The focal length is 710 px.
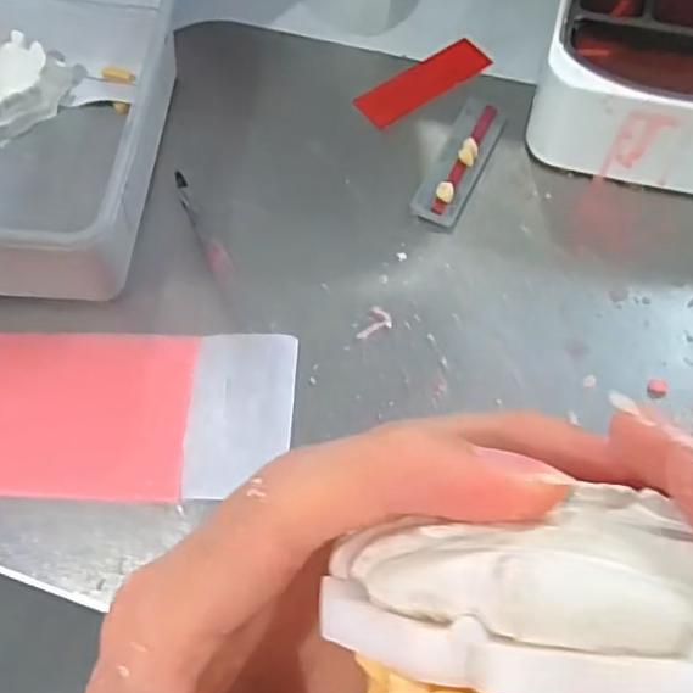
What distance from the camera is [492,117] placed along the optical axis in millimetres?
378

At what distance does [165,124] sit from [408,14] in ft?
0.536

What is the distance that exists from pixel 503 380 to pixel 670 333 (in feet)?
0.268

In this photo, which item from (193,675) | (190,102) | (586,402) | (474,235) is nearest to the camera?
(193,675)

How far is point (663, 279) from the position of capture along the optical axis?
333 mm

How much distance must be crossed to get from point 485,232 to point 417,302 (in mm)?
53

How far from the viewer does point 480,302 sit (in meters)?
0.330

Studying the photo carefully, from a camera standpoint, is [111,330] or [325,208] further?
[325,208]

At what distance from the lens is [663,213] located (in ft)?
1.155

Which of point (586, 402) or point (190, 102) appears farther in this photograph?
point (190, 102)

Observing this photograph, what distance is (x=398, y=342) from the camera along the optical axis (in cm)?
32.0

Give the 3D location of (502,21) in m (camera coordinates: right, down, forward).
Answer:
(0.092, -0.191, 0.417)

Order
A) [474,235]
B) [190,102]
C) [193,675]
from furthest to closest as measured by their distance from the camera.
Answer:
[190,102] > [474,235] > [193,675]

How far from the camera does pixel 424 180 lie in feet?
1.168

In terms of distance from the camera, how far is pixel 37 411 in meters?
0.311

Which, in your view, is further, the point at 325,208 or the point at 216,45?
the point at 216,45

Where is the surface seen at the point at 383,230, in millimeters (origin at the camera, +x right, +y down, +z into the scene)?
(18, -57, 350)

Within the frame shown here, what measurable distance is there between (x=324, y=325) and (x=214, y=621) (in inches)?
8.43

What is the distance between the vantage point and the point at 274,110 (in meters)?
0.397

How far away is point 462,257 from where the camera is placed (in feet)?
1.115

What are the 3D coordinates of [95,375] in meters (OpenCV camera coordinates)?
(-0.112, 0.013, 0.316)

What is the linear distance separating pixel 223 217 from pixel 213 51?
0.127 metres
